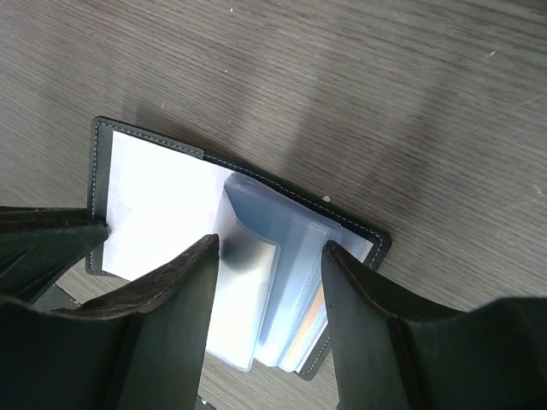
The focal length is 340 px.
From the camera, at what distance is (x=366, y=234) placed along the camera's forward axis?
0.150 meters

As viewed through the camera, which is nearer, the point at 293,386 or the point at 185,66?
the point at 185,66

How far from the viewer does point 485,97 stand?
11.9 centimetres

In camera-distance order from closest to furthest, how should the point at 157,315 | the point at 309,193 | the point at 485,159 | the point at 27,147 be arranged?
1. the point at 157,315
2. the point at 485,159
3. the point at 309,193
4. the point at 27,147

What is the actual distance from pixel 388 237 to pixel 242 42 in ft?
0.361

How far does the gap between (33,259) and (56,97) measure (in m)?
0.111

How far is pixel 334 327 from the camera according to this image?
116 mm

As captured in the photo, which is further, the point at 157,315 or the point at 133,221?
the point at 133,221

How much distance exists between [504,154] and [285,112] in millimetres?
88

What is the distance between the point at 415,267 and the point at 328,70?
94mm

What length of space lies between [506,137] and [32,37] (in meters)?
0.265

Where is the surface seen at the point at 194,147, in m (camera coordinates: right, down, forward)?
(-0.040, -0.029, 0.169)

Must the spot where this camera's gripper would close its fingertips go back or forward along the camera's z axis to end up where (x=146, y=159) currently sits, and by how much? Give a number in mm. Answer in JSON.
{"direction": "forward", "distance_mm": 21}

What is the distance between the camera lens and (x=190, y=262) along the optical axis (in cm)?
10.9

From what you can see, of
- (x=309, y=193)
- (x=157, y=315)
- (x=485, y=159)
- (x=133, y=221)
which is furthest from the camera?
(x=133, y=221)

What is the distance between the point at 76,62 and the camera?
19.9cm

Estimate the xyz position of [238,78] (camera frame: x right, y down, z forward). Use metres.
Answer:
(-0.017, -0.060, 0.158)

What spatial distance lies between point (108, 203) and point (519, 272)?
0.652 ft

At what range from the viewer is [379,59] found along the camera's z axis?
13.0cm

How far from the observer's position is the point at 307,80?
0.144m

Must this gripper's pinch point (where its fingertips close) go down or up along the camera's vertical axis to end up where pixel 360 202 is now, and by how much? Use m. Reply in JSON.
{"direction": "up", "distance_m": 0.019}

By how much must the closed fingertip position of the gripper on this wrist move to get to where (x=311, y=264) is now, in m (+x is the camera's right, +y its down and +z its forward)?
(0.020, 0.010, 0.008)

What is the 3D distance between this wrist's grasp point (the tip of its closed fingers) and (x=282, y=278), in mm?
23

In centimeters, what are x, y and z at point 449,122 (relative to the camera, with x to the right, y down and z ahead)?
(6.7, -3.1, 12.6)

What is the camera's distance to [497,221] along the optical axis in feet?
0.425

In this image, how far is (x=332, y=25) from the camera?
0.133m

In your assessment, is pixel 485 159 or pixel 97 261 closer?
pixel 485 159
